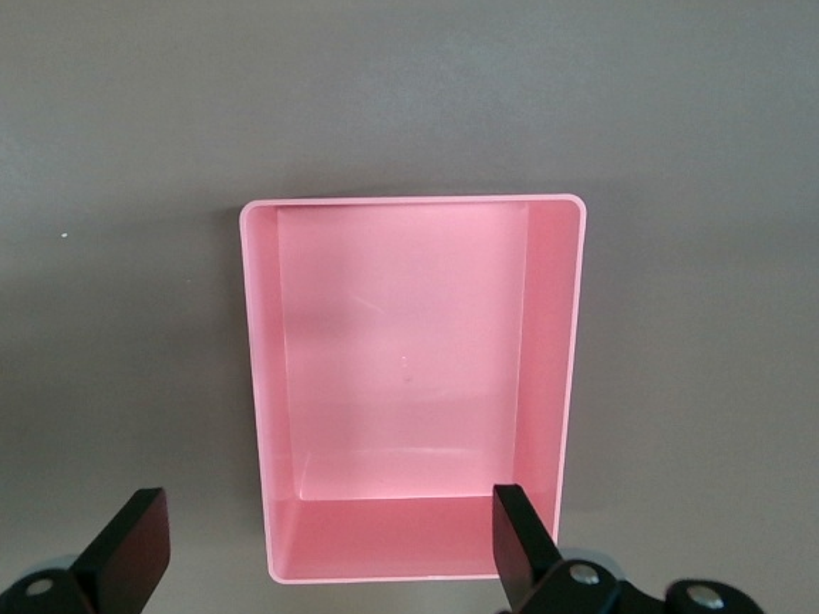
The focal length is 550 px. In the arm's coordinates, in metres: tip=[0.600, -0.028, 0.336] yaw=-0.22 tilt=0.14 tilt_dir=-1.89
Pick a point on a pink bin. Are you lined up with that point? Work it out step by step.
Pink bin: pixel (413, 320)
Going straight down, the gripper lands at: (356, 267)
Offset right in the picture ≈ 0.051 m
Offset up in the picture ≈ -0.051 m
Picture right, in the arm's axes = (cos(yaw), sin(yaw)) = (cos(-0.22), sin(-0.22)) = (0.976, -0.218)
Picture up, in the arm's axes = (-sin(yaw), cos(yaw)) = (0.218, 0.976)
Move = offset right × picture right + offset up × picture up = 0.051 × (0.976, -0.218) + (-0.051) × (0.218, 0.976) = (0.039, -0.061) m
New position = tip + move = (0.600, -0.028) + (0.039, -0.061) = (0.639, -0.089) m
Length of the move = √(0.039² + (-0.061)²) = 0.072 m
Lined up (within 0.02 m)? 0.072 ≥ 0.02, so no
